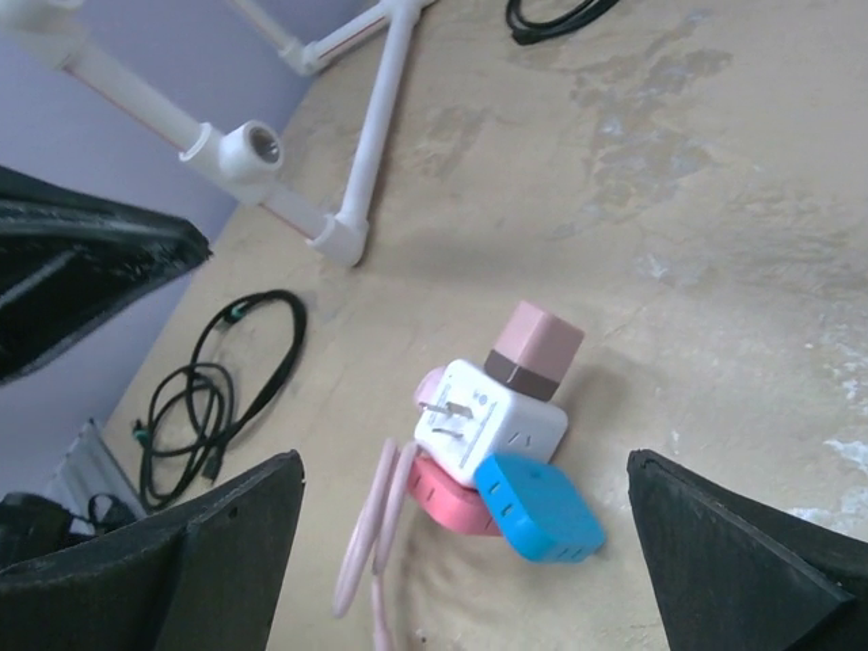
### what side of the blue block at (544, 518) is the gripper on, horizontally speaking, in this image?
Left

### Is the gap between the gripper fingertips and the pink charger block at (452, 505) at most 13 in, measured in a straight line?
Yes

